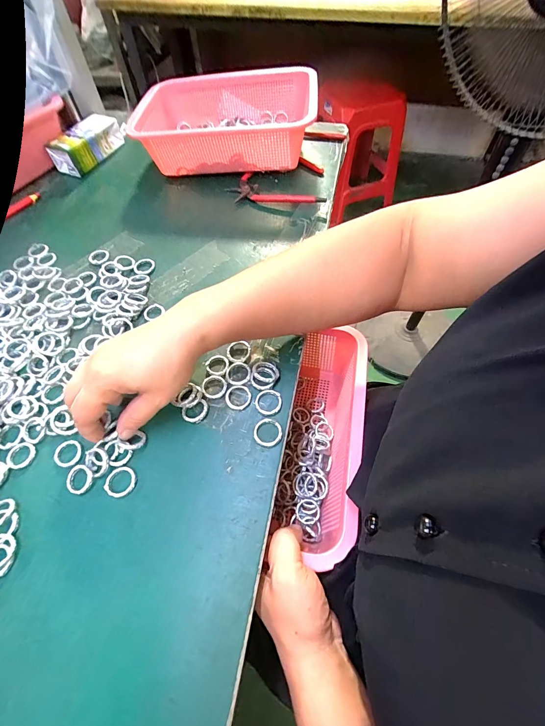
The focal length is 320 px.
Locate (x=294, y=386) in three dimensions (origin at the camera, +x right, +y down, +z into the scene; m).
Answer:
(0.021, 0.022, 0.301)

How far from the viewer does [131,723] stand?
0.627ft

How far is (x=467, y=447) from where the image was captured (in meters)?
0.153

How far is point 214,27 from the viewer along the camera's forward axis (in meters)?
1.007

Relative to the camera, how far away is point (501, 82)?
0.522 m

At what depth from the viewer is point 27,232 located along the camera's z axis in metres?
0.434

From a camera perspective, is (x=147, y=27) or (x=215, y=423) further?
(x=147, y=27)

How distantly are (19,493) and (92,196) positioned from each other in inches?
16.92

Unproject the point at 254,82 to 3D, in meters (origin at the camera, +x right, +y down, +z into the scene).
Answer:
(-0.029, -0.444, 0.499)

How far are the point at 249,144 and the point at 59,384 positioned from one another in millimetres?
384

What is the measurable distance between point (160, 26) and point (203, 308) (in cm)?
171.5

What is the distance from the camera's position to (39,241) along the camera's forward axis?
42.2 cm

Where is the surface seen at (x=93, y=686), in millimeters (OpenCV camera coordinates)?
(-113, 205, 200)

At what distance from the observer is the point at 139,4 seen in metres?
0.988

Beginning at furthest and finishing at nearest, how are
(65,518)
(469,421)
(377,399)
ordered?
(377,399), (65,518), (469,421)

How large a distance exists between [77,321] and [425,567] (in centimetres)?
37.7

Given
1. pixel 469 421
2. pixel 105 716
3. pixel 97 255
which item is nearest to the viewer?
pixel 469 421

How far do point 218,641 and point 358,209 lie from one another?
1.673 meters

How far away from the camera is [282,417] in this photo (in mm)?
285

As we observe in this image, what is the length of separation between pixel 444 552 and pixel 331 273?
197mm

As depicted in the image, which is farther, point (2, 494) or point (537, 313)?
point (2, 494)

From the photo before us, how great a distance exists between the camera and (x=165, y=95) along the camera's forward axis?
496 mm

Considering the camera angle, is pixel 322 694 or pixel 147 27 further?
pixel 147 27
